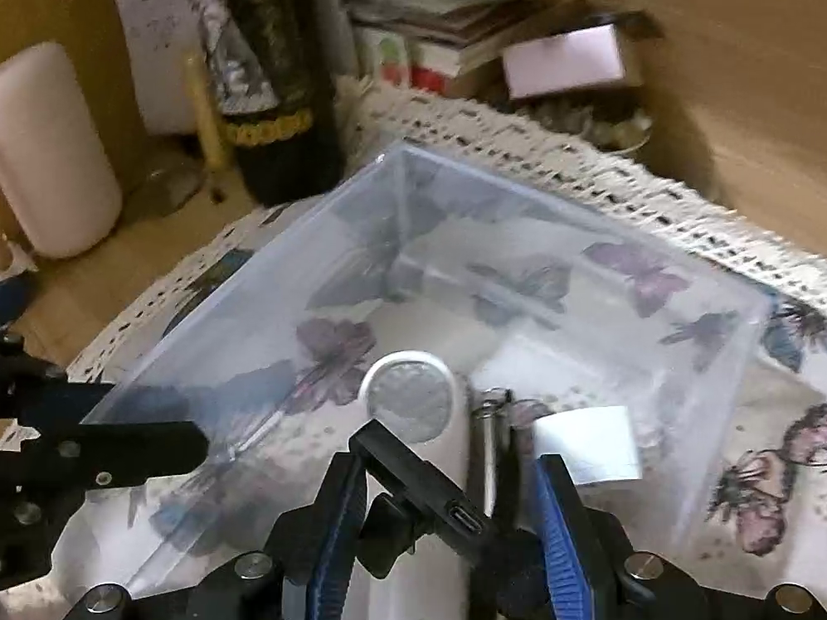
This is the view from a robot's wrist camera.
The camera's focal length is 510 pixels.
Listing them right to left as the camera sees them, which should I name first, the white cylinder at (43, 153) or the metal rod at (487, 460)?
The metal rod.
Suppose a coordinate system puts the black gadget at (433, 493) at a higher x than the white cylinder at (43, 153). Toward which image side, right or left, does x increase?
Right.
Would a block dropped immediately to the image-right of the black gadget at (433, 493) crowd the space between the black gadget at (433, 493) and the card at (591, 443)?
Yes.
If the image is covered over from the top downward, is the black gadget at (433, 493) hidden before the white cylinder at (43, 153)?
No.
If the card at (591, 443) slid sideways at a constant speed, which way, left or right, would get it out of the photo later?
Left.
